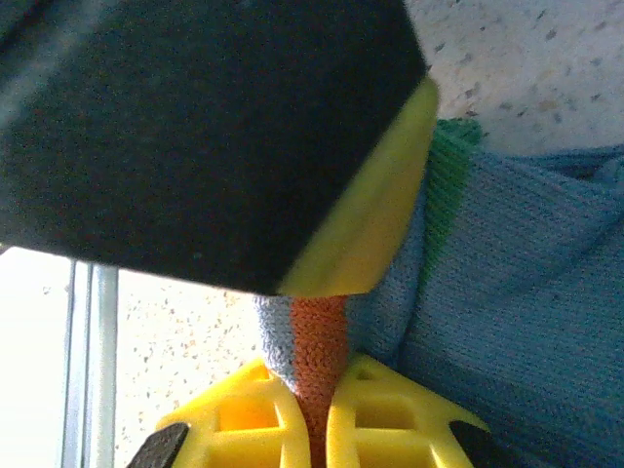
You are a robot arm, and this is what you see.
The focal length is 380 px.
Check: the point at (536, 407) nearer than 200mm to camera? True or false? True.
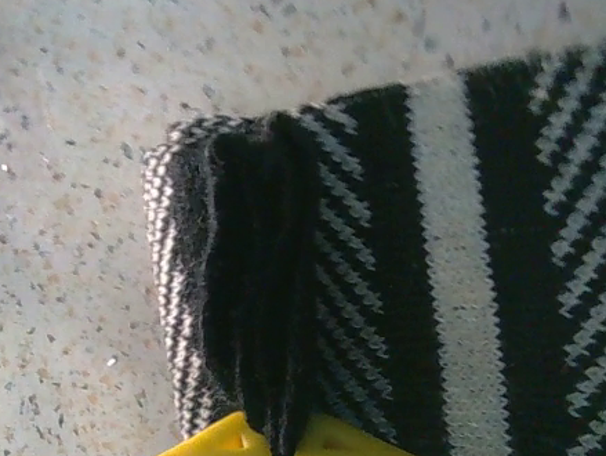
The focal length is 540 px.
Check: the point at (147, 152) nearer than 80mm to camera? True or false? False.
